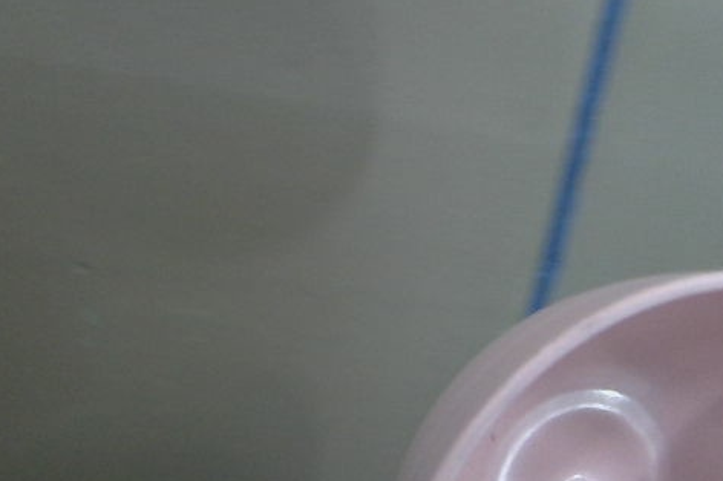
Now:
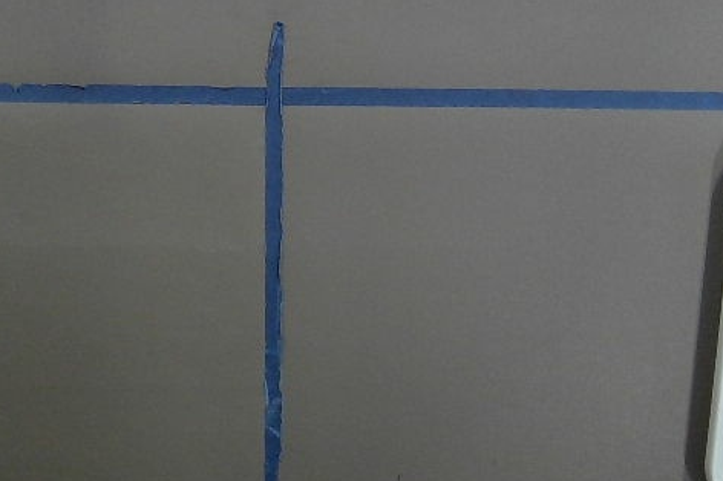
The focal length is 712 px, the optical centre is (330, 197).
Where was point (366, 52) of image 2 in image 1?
out of view
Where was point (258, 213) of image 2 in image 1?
[572, 103]
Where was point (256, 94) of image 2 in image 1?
out of view
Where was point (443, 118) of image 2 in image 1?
out of view
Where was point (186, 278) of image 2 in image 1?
[471, 169]
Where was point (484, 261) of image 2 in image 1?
out of view
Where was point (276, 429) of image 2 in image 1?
hidden
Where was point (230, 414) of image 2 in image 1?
[486, 340]
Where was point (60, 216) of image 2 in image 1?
[335, 64]
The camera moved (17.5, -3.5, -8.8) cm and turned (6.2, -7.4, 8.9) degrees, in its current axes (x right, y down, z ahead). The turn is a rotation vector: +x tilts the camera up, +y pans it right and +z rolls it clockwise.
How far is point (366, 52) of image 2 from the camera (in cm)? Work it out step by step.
In image 1: out of view, so can't triangulate
Estimated depth ~ 37.8 cm
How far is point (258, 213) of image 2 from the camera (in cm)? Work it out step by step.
In image 1: (572, 103)
Lens distortion: small
With the camera's turn undone = (572, 103) rotated by (-6.2, 7.4, -8.9) degrees = (663, 132)
Disparity in x = 663 - 258 = 405 px
Pixels from centre = 663 - 330 = 333 px
Depth = (focal length * move right - pixels from centre * move ahead) / disparity = (712 * 17.5 - 333 * (-8.8)) / 405 = (12460 - (-2930.4)) / 405 = 15390.4 / 405 = 38.0 cm
